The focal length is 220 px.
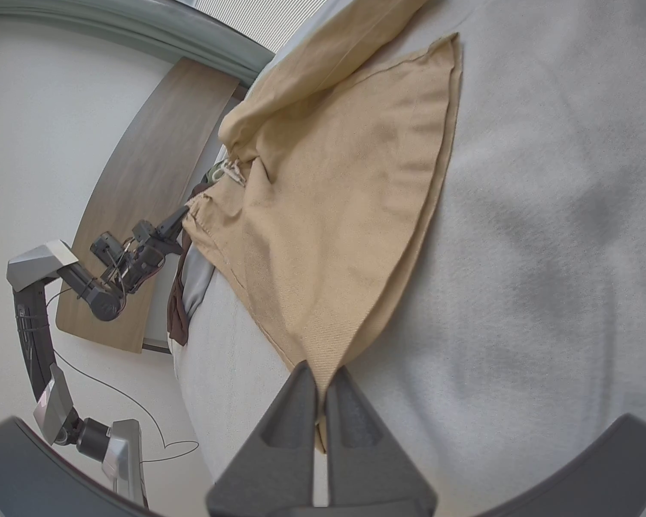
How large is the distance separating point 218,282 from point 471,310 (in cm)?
34.9

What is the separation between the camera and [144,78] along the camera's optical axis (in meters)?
0.774

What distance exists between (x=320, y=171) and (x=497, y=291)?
0.145 meters

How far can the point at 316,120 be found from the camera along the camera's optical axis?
0.196m

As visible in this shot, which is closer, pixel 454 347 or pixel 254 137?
pixel 454 347

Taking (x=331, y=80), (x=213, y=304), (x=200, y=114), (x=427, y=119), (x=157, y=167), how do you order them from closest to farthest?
(x=427, y=119) → (x=331, y=80) → (x=213, y=304) → (x=157, y=167) → (x=200, y=114)

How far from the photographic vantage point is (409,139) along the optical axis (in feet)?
0.340

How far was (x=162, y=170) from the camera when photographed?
2.679ft

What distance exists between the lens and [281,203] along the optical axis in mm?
195

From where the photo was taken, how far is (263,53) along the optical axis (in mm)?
884

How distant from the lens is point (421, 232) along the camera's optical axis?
0.296 ft

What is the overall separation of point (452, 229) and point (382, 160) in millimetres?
61

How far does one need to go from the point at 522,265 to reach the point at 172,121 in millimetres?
1304

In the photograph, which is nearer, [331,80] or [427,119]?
[427,119]

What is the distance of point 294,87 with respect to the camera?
186mm

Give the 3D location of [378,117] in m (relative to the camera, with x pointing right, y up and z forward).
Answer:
(0.036, 0.091, 0.126)

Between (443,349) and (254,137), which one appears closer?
(443,349)

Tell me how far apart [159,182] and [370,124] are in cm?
104.3

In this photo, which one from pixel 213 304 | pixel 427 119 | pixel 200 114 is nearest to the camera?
pixel 427 119

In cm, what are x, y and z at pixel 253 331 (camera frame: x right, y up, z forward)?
(-6.3, -6.8, 19.6)

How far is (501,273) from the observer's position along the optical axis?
0.209 feet

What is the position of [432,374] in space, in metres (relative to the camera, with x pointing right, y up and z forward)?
(0.041, -0.044, 0.074)

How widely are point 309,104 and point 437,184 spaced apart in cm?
19.3
